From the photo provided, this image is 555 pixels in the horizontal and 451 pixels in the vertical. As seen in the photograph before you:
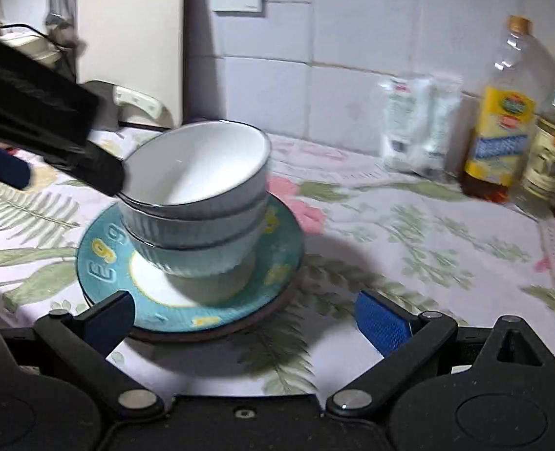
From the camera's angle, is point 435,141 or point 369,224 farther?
point 435,141

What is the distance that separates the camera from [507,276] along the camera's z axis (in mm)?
345

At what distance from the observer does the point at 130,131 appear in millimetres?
594

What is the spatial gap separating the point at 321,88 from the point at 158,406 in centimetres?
54.0

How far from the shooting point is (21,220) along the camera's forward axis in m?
0.390

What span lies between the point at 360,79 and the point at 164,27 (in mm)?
322

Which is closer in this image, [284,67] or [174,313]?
[174,313]

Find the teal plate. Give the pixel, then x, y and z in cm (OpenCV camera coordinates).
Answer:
(103, 265), at (-15.4, 3.7, 29.6)

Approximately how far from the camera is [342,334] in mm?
290

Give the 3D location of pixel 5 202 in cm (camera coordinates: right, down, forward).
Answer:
(-39.3, -3.0, 42.0)

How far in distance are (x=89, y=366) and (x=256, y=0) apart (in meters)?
0.547

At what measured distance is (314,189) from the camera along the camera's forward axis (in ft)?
1.523

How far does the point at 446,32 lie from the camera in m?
0.410

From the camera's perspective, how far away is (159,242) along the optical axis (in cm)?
24.1

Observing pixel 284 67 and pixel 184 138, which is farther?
pixel 284 67

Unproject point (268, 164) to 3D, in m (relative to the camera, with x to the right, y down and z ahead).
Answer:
(-0.006, -0.042, 0.253)

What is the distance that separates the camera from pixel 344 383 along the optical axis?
254mm

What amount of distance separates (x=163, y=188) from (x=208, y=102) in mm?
365
